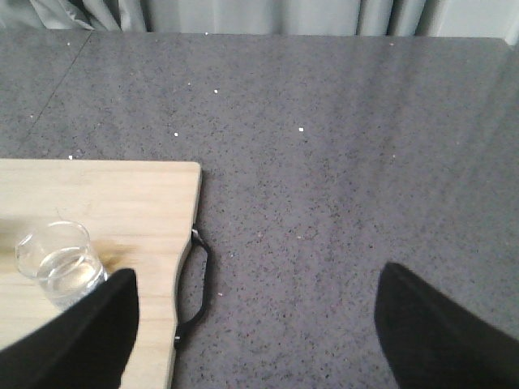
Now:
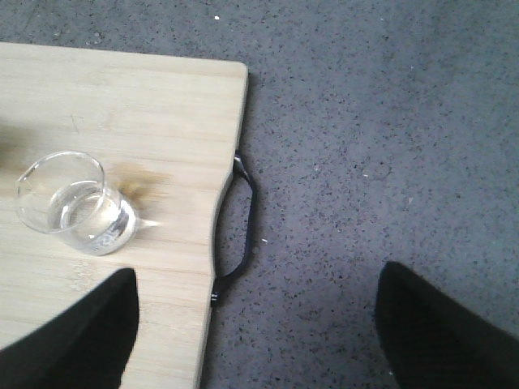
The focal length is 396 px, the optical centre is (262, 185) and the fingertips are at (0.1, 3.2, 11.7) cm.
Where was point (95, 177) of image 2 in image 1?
[80, 242]
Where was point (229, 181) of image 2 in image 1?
[188, 247]
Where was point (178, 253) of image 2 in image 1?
[146, 305]
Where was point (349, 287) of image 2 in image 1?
[292, 323]
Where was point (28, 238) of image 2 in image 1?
[15, 305]
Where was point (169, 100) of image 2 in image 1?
[137, 191]
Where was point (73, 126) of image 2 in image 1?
[57, 215]
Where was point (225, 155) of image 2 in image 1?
[184, 227]
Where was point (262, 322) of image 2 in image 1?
[220, 359]
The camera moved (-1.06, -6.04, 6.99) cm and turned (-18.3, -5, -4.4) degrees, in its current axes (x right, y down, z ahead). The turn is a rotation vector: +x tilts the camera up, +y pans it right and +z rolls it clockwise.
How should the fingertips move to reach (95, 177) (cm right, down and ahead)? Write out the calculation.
Match in image 1: (80, 242)
Lens distortion: small
Corrected for the turn = (80, 242) rotated by (18.3, 5, 4.4) degrees = (120, 102)
Disparity in y = 102 − 177 = -75 px
Pixels from centre = 102 − 185 = -83 px
Depth = (focal length × move down − pixels from centre × move ahead) / disparity = (396 × (-6.04) − (-83) × 6.99) / (-75) = (-2391.84 − (-580.17)) / (-75) = -1811.67 / (-75) = 24.2 cm
Right of the camera = (x − centre x) × depth / focal length = (95 − 262) × 24.2 / 396 = -10.2 cm
Down from the camera = (y − centre y) × depth / focal length = (177 − 185) × 24.2 / 396 = -0.5 cm
From the fingertips = (right, down, depth) − fingertips = (-10.2, -0.5, 24.2) − (0.1, 3.2, 11.7) = (-10.3, -3.7, 12.5) cm
Between the fingers? no
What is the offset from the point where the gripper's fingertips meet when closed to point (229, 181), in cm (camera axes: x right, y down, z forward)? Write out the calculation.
Match in image 1: (188, 247)
Lens distortion: small
Corrected for the turn = (188, 247) rotated by (18.3, 5, 4.4) degrees = (224, 115)
Disparity in y = 115 − 181 = -66 px
Pixels from centre = 115 − 185 = -70 px
Depth = (focal length × move down − pixels from centre × move ahead) / disparity = (396 × (-6.04) − (-70) × 6.99) / (-66) = (-2391.84 − (-489.3)) / (-66) = -1902.54 / (-66) = 28.8 cm
Right of the camera = (x − centre x) × depth / focal length = (229 − 262) × 28.8 / 396 = -2.4 cm
Down from the camera = (y − centre y) × depth / focal length = (181 − 185) × 28.8 / 396 = -0.3 cm
From the fingertips = (right, down, depth) − fingertips = (-2.4, -0.3, 28.8) − (0.1, 3.2, 11.7) = (-2.5, -3.5, 17.1) cm
Between the fingers? no
